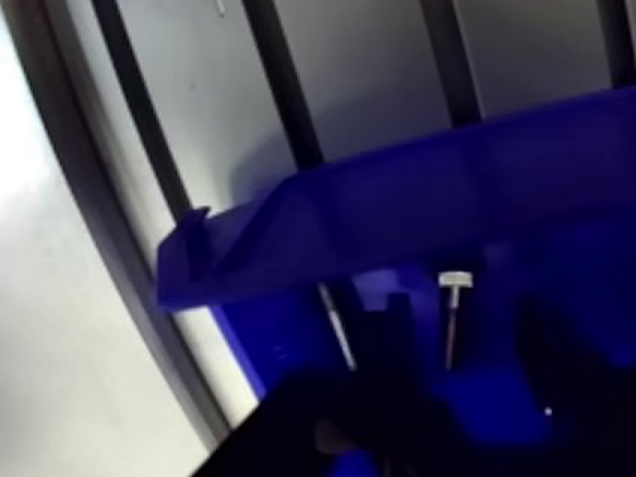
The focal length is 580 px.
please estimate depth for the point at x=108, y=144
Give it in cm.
19.1
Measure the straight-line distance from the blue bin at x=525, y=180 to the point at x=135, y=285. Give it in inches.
5.8
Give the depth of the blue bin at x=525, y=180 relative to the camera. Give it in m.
0.113
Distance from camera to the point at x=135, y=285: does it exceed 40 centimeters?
no
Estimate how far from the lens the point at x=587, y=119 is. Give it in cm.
13.6
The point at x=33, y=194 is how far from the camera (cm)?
18.9
